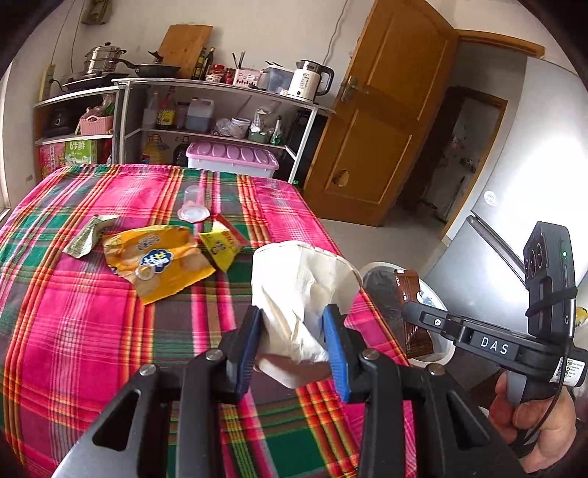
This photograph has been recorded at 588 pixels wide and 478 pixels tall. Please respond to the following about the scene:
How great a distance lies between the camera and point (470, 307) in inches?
22.08

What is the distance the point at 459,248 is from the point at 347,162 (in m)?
0.938

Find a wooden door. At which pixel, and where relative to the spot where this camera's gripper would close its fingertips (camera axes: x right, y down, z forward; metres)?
[378, 121], offset (0.557, -0.868, 1.057)

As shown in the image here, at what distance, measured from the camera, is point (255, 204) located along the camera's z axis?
0.377 metres

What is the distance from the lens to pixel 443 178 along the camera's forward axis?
2703 millimetres

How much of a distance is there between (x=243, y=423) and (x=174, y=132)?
146.5 centimetres

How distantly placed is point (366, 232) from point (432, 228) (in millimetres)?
1524

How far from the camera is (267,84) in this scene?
103.7cm

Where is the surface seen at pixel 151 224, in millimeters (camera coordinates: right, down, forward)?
(-186, -38, 258)

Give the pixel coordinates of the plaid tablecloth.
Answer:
(92,331)

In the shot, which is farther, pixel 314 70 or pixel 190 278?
pixel 314 70

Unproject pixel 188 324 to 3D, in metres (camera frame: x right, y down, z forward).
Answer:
(-0.091, 0.063, 0.179)

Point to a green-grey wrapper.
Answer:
(86, 235)

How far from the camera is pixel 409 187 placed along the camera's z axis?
8.353ft

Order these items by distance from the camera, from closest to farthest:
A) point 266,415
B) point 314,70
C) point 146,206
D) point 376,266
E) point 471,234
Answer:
1. point 266,415
2. point 146,206
3. point 376,266
4. point 471,234
5. point 314,70

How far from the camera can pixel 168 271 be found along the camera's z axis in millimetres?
201

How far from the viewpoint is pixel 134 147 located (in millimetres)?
1051

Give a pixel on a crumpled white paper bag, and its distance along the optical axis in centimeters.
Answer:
(301, 290), 12.3 centimeters

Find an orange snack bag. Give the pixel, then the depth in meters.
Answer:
(158, 261), 0.201 meters

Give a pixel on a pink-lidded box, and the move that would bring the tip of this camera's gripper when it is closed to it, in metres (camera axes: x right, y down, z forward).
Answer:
(232, 156), offset (-0.328, -0.571, 1.024)

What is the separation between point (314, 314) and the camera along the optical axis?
118 millimetres

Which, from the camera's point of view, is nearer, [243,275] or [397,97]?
[243,275]
